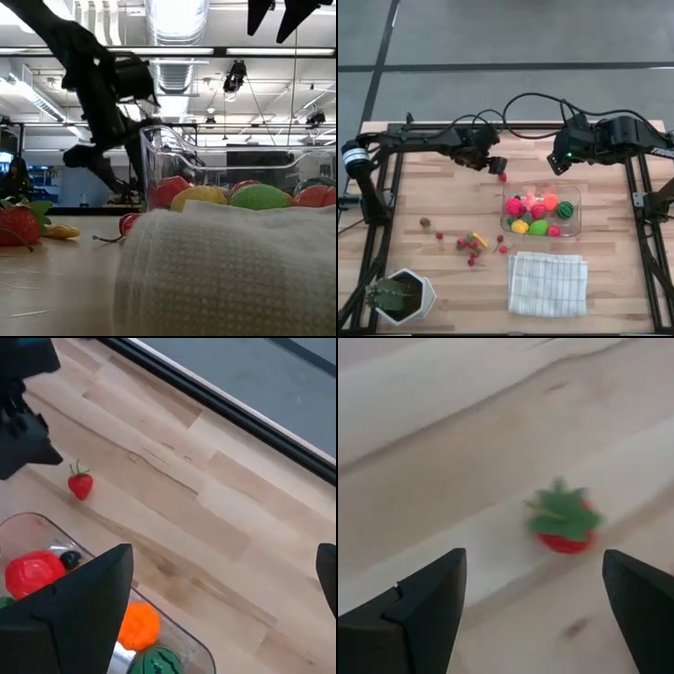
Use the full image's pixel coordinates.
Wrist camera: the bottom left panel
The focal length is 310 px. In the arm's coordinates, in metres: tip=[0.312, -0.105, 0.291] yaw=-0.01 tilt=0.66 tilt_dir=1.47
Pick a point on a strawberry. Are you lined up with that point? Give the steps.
Strawberry: at (79, 485)
Spot straight below the gripper: (196, 588)
Gap right in the picture ≈ -0.154 m
Gap up in the picture ≈ 0.126 m
Picture right, in the arm's axes = (cos(yaw), sin(yaw)) = (cos(-0.01), sin(-0.01)) = (1.000, -0.010)
Picture up, in the arm's axes = (-sin(yaw), cos(yaw)) = (0.010, 1.000)
Move = gap right · picture right + gap up · picture up = -0.154 · (1.000, -0.010) + 0.126 · (0.010, 1.000) = (-0.153, 0.128) m
Target = tip + move = (0.312, -0.105) + (-0.153, 0.128) = (0.159, 0.023) m
Length of the move = √((-0.153)² + 0.128²) = 0.199 m
Lined up (within 0.02 m)? 0.199 ≥ 0.02, so no
